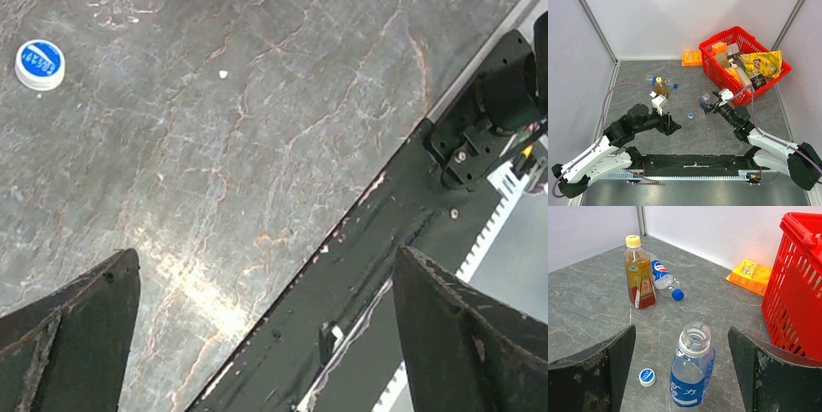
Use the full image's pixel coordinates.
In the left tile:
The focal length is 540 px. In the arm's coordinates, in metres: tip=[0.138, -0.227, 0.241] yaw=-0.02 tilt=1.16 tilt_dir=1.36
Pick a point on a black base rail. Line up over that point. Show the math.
Black base rail: pixel (347, 276)
Going straight down, the gripper lands at: (124, 303)
Offset right in the image ~ 0.175 m
Offset up in the image ~ 0.025 m
Image right, in the arm's axes = (cos(yaw), sin(yaw)) = (cos(-0.02), sin(-0.02)) = (1.000, -0.020)
Image up, in the arm's axes = (-sin(yaw), cos(yaw)) = (0.020, 1.000)
Move = offset right * image right + offset up * image up = 0.175 * (1.000, -0.020) + 0.025 * (0.020, 1.000) = (0.175, 0.022) m
Target = tip + move = (0.138, -0.227) + (0.175, 0.022) = (0.313, -0.205) m
Distance to move = sqrt(0.175**2 + 0.022**2) = 0.176 m
Lined up already (within 0.02 m)? 0.176 >= 0.02, so no
